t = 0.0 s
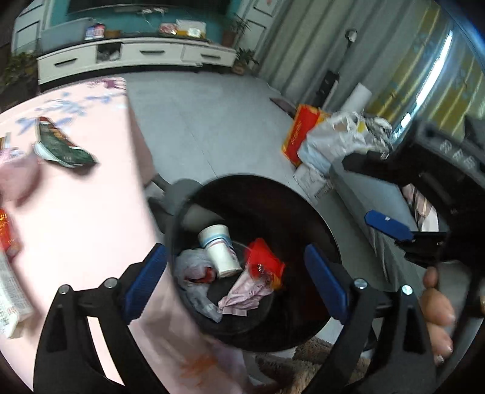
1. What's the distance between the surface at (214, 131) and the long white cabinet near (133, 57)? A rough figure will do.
The distance is about 1148 millimetres.
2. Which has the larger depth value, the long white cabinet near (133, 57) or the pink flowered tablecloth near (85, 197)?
I think the long white cabinet.
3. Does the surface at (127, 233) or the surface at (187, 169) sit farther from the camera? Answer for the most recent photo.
The farther one is the surface at (187, 169).
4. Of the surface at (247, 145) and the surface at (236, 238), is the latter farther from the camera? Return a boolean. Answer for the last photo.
false
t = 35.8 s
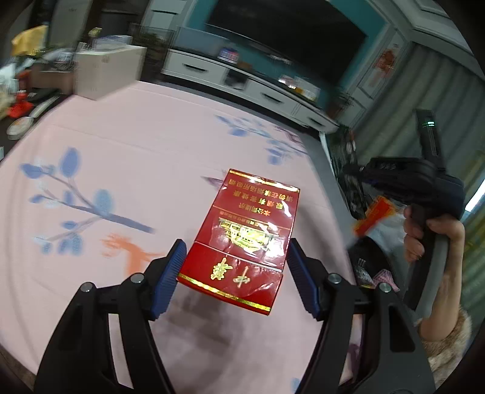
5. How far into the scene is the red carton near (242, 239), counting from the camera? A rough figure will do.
I'd say 112 millimetres.
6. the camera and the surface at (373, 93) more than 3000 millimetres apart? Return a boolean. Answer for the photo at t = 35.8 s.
false
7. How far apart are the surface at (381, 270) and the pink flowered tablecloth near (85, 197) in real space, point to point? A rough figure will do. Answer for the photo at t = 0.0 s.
About 770 millimetres, straight-line.
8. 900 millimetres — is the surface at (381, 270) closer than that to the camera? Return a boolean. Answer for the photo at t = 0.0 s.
true
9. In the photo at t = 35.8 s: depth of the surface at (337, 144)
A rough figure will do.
Estimated at 252 millimetres.
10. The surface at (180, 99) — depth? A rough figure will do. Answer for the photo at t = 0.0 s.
That's 1162 millimetres.
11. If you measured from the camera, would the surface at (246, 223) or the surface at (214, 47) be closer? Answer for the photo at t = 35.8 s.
The surface at (246, 223) is closer.
